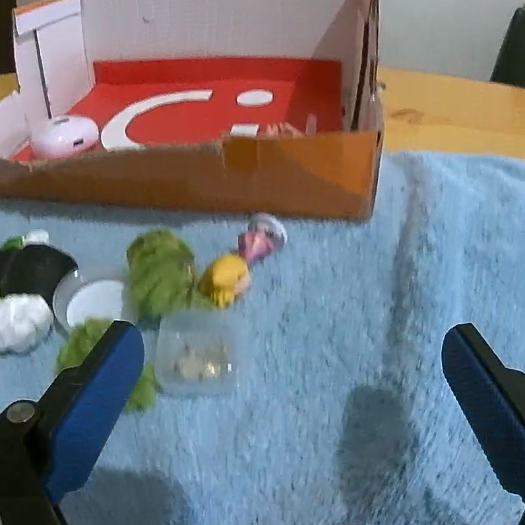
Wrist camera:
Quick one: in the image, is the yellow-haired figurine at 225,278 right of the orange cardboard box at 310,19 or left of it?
left
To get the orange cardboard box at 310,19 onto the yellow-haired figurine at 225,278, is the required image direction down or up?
down
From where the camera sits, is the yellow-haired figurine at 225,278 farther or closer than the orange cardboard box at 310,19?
closer
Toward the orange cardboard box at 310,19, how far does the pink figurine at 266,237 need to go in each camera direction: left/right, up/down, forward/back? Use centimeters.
right by 2.9cm; up by 18.8cm; forward by 14.8cm
